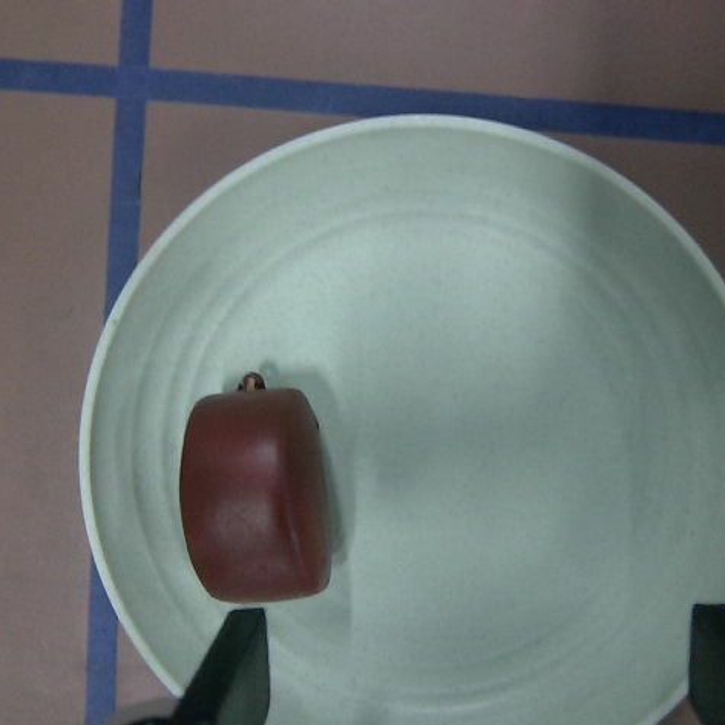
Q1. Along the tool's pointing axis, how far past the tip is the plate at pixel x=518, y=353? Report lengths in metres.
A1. 0.066 m

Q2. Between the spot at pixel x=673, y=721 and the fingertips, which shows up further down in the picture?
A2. the spot at pixel x=673, y=721

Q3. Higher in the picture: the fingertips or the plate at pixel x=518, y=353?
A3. the plate at pixel x=518, y=353

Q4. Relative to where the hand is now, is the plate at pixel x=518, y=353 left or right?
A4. right

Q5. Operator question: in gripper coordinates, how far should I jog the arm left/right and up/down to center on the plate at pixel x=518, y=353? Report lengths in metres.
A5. right: 0.018 m, then up: 0.056 m

